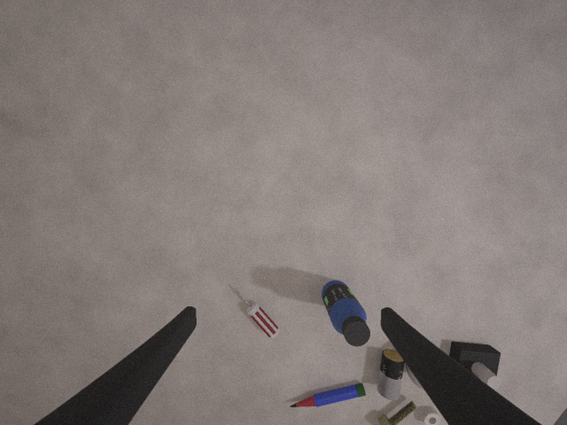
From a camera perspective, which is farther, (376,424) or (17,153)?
(376,424)

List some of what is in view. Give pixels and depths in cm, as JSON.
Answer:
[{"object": "marker", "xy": [332, 396], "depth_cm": 40.0}, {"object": "gear", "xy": [430, 416], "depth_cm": 40.6}, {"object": "screwdriver", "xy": [260, 318], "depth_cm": 38.3}, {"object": "battery", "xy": [390, 374], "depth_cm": 38.1}, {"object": "box", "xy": [475, 355], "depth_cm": 38.9}, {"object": "bolt", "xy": [398, 415], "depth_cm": 40.2}]

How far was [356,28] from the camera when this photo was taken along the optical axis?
37.2cm

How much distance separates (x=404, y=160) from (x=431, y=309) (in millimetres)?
242

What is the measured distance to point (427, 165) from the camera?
389 millimetres

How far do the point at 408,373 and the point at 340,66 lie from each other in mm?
472

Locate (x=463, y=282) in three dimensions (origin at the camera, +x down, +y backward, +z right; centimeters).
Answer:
(11.3, -40.4, 28.8)

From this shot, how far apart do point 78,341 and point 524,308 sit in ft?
2.359

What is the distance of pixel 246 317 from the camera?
404 millimetres

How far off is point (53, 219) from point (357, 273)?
1.573 feet

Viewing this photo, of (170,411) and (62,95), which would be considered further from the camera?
(170,411)

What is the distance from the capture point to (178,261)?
0.396m

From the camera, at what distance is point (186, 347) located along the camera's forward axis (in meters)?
0.407

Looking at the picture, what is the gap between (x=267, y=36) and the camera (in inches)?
14.63

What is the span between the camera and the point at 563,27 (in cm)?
37.5

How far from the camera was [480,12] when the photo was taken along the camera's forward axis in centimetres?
37.2

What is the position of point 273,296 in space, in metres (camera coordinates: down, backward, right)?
(0.133, -0.402, -0.016)
